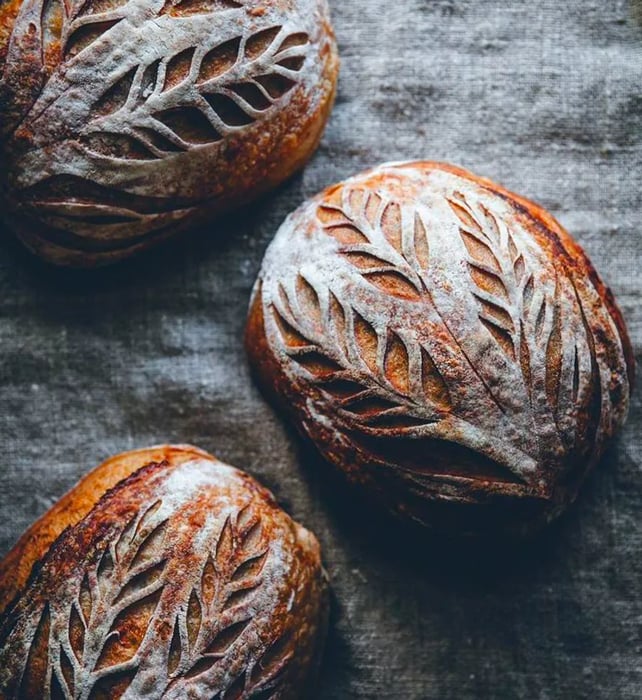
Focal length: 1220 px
Side to side, the width of the round bread loaf at 441,345 is about 22 centimetres.
The z-distance from the camera to the round bread loaf at 441,345 is 68 centimetres.
